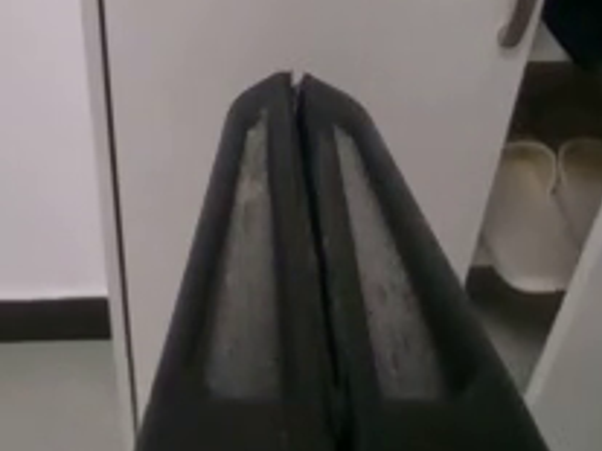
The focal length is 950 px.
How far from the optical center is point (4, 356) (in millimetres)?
1154

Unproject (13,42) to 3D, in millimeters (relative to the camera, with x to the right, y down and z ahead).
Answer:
(-271, -172, 867)

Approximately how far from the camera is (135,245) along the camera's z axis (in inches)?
25.82

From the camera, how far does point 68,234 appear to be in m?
1.063

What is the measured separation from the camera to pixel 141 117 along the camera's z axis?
0.573m

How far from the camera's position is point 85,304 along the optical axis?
3.734 feet

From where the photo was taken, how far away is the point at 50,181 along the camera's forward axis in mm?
1001

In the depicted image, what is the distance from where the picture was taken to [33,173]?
0.990 meters

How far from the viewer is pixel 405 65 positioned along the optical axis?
1.905 ft

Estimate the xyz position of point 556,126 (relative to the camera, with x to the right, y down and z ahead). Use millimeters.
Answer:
(234, -93, 906)

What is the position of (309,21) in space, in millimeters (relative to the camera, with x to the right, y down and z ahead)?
(4, -117, 545)

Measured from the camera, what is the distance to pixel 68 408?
3.681 ft
